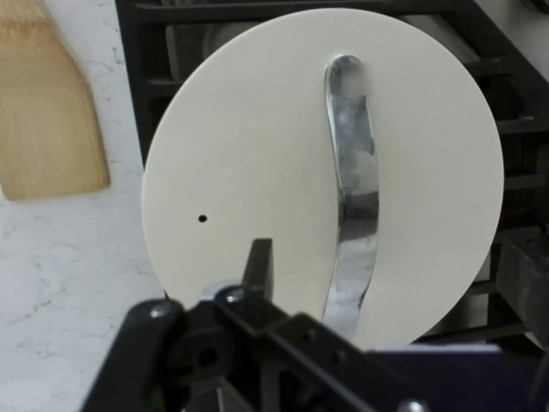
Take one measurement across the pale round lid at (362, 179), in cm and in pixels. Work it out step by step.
True size: about 18.8 cm
Endpoints: (156, 129), (499, 212)
Size in the image = sqrt((499 - 156)^2 + (212 - 129)^2) = 353 px
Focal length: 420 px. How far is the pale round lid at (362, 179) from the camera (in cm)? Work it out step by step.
Depth = focal length * true size / size in the image = 420 * 18.8 / 353 = 22.4 cm
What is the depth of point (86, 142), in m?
0.253
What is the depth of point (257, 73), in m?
0.196
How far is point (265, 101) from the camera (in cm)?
20.1
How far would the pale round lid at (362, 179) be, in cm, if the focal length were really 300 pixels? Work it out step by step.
Depth = focal length * true size / size in the image = 300 * 18.8 / 353 = 16.0 cm
